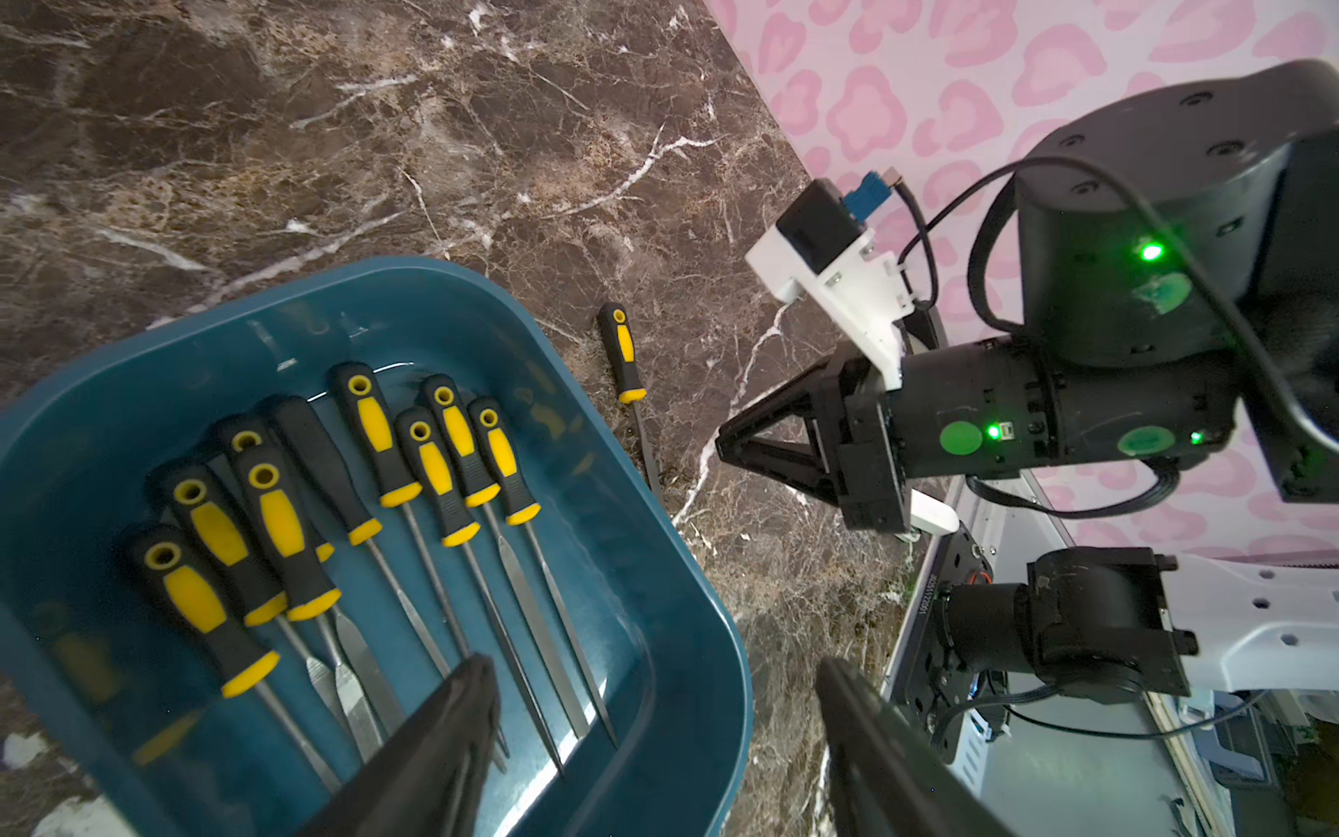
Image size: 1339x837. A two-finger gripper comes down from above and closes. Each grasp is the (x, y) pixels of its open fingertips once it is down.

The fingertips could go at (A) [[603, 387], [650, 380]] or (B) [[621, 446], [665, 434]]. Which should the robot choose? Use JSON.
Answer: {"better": "A", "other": "misses"}

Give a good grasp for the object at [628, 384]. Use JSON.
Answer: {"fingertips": [[594, 359], [640, 353]]}

